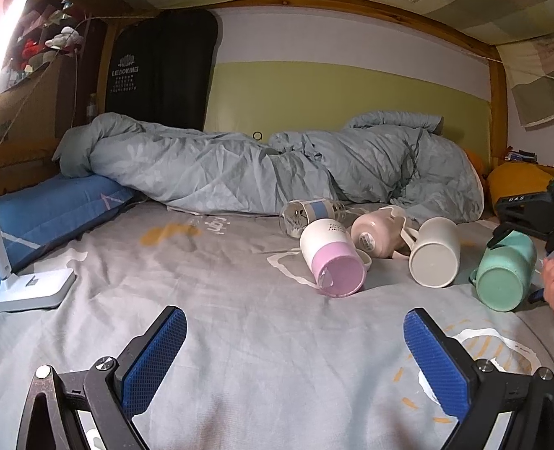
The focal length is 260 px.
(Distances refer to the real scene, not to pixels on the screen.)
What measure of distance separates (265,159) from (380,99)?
689 mm

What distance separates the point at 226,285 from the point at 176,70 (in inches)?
38.87

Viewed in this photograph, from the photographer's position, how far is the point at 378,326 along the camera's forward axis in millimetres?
235

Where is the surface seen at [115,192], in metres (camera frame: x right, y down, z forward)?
(-0.436, -0.091, 0.596)

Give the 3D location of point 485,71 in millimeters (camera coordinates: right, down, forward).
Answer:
(1118, -868, 865)

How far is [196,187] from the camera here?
0.60 meters

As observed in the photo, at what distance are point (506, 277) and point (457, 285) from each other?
0.09m

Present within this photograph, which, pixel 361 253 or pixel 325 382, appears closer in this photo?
pixel 325 382

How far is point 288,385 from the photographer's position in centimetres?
16.6

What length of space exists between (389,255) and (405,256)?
0.03 meters

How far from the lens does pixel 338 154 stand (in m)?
0.71

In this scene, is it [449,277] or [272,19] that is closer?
[449,277]

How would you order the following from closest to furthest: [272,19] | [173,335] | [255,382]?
[173,335], [255,382], [272,19]

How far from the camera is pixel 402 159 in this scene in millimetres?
756

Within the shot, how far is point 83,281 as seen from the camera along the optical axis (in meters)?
0.26

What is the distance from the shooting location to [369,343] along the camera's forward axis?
210 millimetres

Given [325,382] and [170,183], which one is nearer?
[325,382]

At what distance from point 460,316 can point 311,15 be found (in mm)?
1216

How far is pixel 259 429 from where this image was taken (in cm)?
12.6

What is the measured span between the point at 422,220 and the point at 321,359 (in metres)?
0.52

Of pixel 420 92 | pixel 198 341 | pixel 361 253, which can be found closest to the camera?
pixel 198 341

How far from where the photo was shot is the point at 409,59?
2.970ft

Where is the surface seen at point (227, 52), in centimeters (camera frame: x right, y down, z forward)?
(-22.1, -74.1, 91.7)
